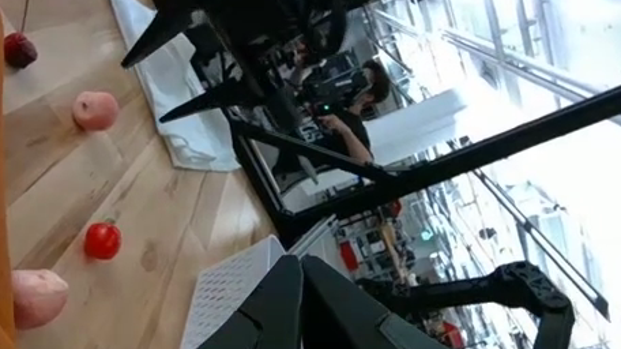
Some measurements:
Measured from the camera, the farther of the point at (45, 152) and the point at (233, 262) is the point at (233, 262).
Behind the point at (72, 271), at a greater camera distance, sits the point at (618, 250), by 3416 mm.
The camera is separated from the point at (153, 252) by 371 mm.
Comparing the point at (606, 176) with the point at (72, 126), the nearer to the camera is the point at (72, 126).
